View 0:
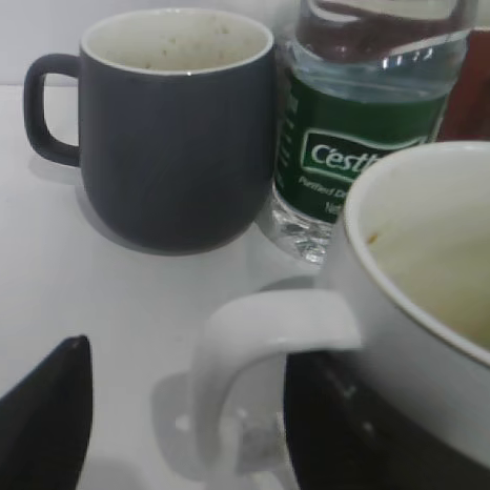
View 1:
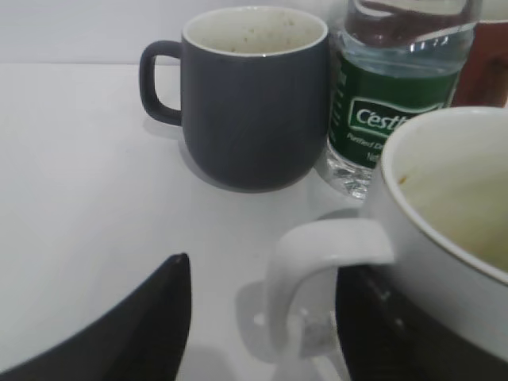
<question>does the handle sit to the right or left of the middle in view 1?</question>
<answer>Left</answer>
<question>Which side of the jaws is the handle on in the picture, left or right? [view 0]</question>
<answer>Left</answer>
